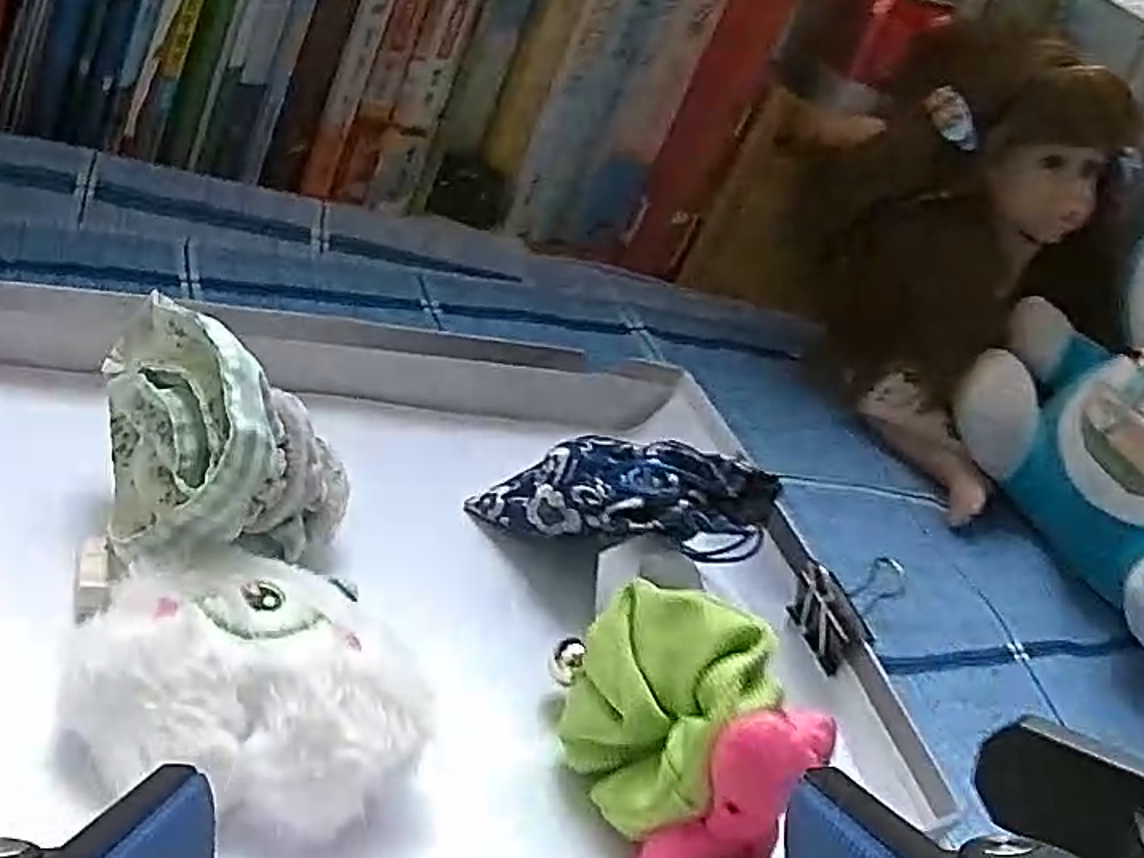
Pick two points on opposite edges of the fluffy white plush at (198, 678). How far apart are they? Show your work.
Real size ~ 9.1 cm
Edge pixels: (74, 648), (428, 735)
Size in the image = sqrt((428 - 74)**2 + (735 - 648)**2) = 365 px
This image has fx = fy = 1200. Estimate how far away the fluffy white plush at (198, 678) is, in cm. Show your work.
Depth = focal length * real size / size in the image = 1200 * 9.1 / 365 = 29.9 cm
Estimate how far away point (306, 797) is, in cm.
28.1
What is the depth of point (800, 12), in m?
0.581
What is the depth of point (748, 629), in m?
0.310
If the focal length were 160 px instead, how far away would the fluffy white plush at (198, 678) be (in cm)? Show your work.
Depth = focal length * real size / size in the image = 160 * 9.1 / 365 = 4.0 cm
